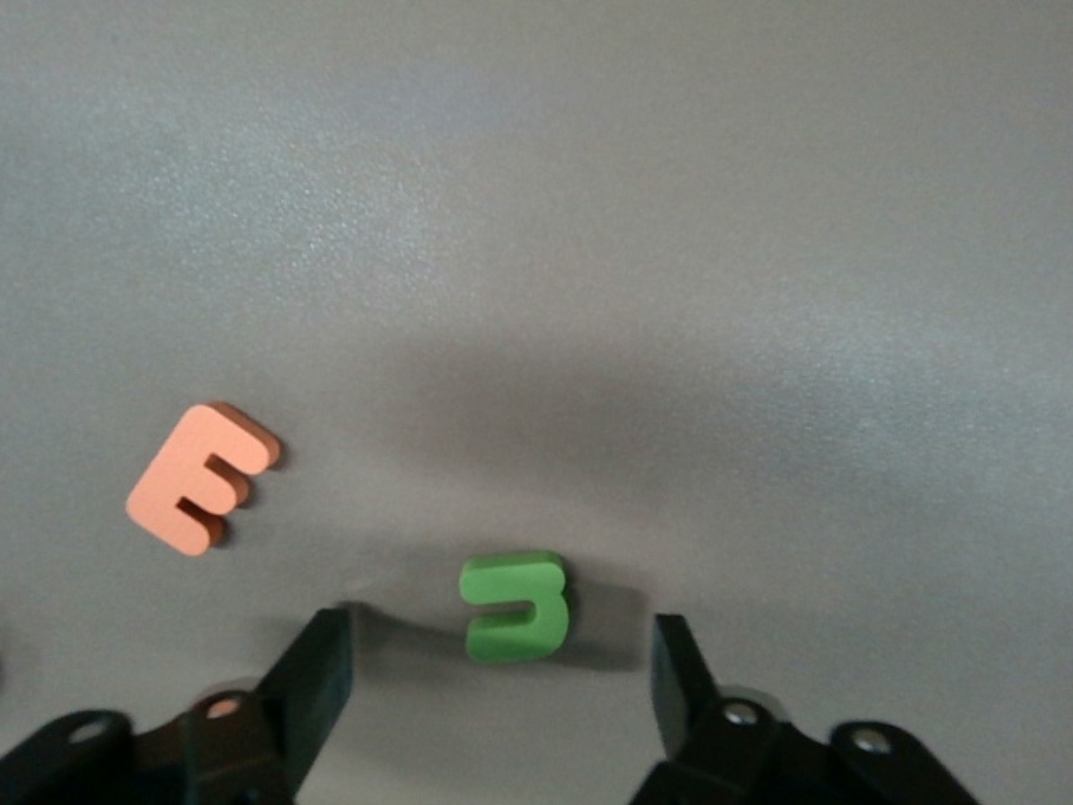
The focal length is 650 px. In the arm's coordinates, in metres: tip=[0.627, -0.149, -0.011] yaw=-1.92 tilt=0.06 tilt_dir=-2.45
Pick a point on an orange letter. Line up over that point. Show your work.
Orange letter: at (191, 485)
Spot straight below the gripper: (501, 655)
Error right in the image: about -0.066 m
Error up in the image: about 0.049 m
Image right, in the arm's axes = (cos(yaw), sin(yaw)) = (cos(-1.92), sin(-1.92)) = (-0.342, -0.940)
Image up, in the arm's axes = (-sin(yaw), cos(yaw)) = (0.940, -0.342)
Move = error right * image right + error up * image up = -0.066 * (-0.342, -0.940) + 0.049 * (0.940, -0.342) = (0.069, 0.045) m
New position = tip + move = (0.627, -0.149) + (0.069, 0.045) = (0.696, -0.104) m
Length of the move = sqrt(0.069^2 + 0.045^2) = 0.082 m
Lined up already (within 0.02 m)? 0.082 >= 0.02, so no
